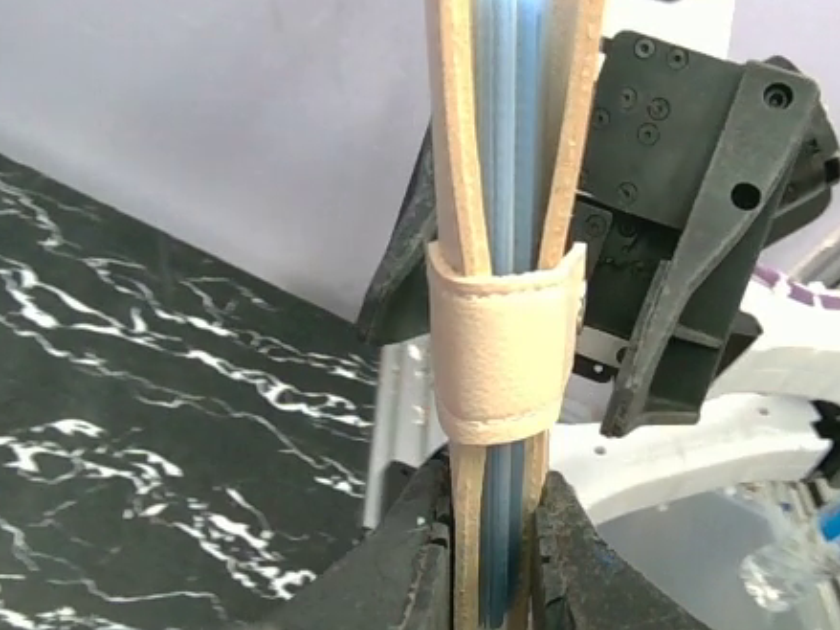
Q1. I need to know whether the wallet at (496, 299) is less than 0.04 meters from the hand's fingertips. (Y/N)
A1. N

